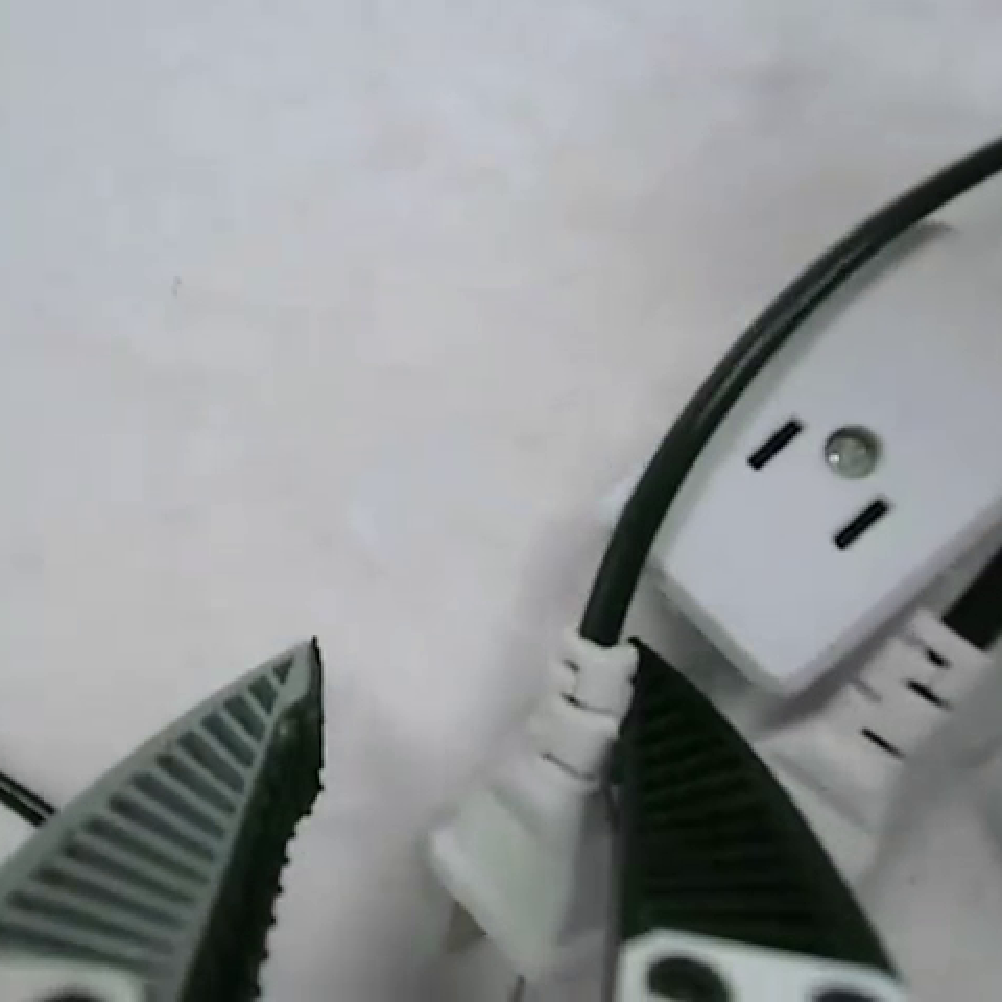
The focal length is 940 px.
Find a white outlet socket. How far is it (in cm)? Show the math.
Location: (923, 355)
Opposite edges: (795, 339), (974, 546)
Span in the image = sqrt((974 - 795)**2 + (546 - 339)**2) = 274 px
True span ~ 3.0 cm
Depth = focal length * true span / span in the image = 940 * 3.0 / 274 = 10.3 cm
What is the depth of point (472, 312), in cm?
13.6
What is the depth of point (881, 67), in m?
0.122
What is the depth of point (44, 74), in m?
0.166
